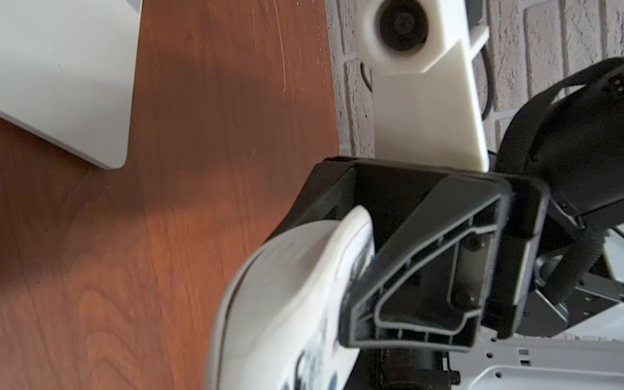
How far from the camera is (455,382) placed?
0.407 metres

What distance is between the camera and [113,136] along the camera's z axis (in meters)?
0.192

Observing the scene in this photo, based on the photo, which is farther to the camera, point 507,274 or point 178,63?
point 178,63

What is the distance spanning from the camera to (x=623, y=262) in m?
0.300

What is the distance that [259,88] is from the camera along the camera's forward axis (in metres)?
0.393

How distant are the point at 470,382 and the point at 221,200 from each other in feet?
1.003

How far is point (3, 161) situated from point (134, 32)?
105 mm

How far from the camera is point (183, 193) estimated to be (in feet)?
0.848

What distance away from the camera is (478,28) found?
17.1 cm

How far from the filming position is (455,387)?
1.353 feet

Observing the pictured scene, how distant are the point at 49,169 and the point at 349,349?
0.147 meters

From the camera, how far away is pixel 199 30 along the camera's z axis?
0.976 ft

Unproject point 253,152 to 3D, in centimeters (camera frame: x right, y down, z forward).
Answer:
(-5.7, -3.5, 36.5)

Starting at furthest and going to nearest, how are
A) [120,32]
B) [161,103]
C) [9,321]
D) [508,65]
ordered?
[508,65], [161,103], [120,32], [9,321]

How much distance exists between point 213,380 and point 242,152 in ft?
0.907

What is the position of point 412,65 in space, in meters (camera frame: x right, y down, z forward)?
(0.037, -0.046, 0.166)

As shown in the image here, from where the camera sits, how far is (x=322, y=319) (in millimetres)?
104

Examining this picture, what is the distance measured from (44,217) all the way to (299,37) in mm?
436

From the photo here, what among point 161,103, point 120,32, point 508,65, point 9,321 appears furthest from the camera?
point 508,65

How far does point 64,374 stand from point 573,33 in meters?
0.736

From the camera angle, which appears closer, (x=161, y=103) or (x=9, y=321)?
(x=9, y=321)

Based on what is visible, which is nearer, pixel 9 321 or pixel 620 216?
pixel 9 321

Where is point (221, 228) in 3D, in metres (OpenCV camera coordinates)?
(-0.072, 0.025, 0.299)
